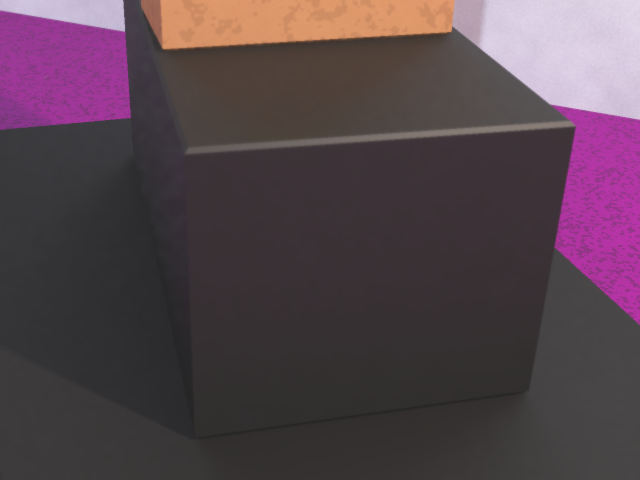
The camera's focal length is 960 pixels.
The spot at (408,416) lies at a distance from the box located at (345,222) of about 4.8 cm.
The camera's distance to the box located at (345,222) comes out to 17.0 cm.
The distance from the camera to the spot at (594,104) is 41.5 cm.
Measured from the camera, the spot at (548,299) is 23.5 cm away.
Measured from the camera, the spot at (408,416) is 19.4 cm away.
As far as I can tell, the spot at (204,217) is 16.2 cm from the camera.
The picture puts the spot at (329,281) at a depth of 17.5 cm.
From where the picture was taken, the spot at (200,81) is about 18.4 cm away.
